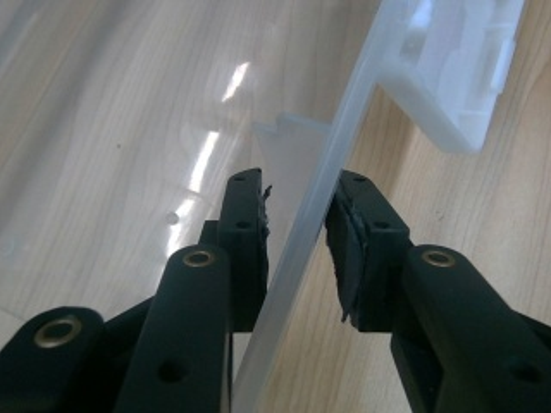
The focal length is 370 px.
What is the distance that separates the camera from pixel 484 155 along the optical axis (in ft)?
0.568

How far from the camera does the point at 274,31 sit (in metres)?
0.204

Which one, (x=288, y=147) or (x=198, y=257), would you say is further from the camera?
(x=288, y=147)

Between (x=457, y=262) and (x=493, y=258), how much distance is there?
10.5 centimetres

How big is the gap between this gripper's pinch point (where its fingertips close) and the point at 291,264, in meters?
0.033

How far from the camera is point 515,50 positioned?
0.185 metres

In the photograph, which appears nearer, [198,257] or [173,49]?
[198,257]

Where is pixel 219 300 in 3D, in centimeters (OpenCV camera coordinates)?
(-1.0, 1.6, 6.4)

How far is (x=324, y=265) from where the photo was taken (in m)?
0.168

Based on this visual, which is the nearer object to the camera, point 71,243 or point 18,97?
point 71,243

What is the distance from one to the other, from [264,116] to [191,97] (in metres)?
0.042

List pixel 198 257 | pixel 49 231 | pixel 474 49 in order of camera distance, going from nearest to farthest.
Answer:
1. pixel 198 257
2. pixel 474 49
3. pixel 49 231

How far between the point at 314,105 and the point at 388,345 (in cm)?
11.7

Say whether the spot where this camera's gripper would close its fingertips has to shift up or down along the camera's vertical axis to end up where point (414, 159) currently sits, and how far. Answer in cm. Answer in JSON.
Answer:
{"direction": "up", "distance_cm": 2.9}

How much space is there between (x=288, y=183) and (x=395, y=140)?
0.181ft

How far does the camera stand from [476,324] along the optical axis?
2.30 inches

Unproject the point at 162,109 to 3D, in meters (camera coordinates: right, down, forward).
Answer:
(-0.061, -0.053, 0.199)

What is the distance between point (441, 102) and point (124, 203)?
0.493 ft

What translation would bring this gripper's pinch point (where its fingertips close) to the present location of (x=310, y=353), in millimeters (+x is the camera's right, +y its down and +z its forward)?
(7, 56, 46)

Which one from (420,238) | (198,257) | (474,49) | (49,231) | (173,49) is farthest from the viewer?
(173,49)

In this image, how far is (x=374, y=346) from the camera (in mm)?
157

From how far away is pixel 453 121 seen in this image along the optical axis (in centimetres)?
11.0

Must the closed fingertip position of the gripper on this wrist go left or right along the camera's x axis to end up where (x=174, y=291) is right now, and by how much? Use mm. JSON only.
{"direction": "left", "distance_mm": 26}

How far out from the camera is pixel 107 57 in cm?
21.3

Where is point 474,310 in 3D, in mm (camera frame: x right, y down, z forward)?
(32, 17, 61)

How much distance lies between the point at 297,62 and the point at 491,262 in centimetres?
13.4

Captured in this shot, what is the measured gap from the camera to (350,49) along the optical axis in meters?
0.196
